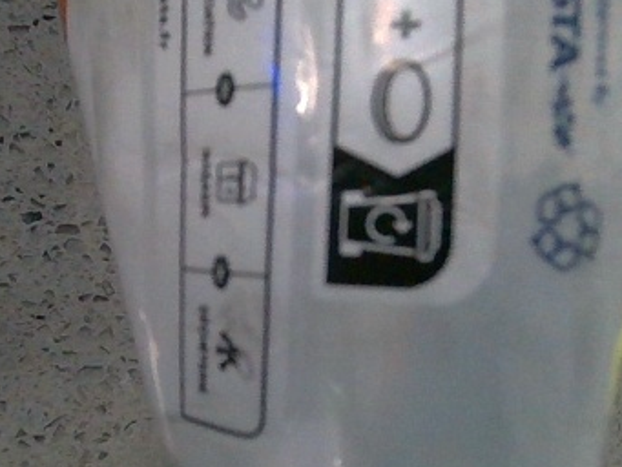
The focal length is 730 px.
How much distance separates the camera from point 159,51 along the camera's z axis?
59 millimetres

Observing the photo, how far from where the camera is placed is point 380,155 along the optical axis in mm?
55

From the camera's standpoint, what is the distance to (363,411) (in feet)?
0.184

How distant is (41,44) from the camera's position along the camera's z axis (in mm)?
145

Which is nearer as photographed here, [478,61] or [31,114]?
[478,61]

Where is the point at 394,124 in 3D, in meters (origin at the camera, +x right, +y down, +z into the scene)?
(0.006, -0.008, 0.054)

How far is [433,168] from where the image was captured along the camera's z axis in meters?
0.054

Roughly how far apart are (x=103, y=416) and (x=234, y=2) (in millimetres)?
122

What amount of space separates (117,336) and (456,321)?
11.6 cm

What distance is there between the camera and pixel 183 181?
5.9 cm

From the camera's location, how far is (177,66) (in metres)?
0.058

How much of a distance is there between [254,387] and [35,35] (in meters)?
0.114

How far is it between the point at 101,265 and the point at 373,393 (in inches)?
4.36

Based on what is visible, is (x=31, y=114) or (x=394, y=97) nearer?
(x=394, y=97)

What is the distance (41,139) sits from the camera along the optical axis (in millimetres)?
146

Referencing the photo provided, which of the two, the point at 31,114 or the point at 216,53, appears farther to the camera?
the point at 31,114

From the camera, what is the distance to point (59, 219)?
0.148 m

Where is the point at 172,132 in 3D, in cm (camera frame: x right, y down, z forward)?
(-1.1, -0.8, 5.9)

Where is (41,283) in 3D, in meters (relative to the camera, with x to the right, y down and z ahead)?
(-0.057, 0.011, 0.147)

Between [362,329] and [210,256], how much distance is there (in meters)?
0.013

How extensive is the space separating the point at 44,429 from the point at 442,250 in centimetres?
12.1
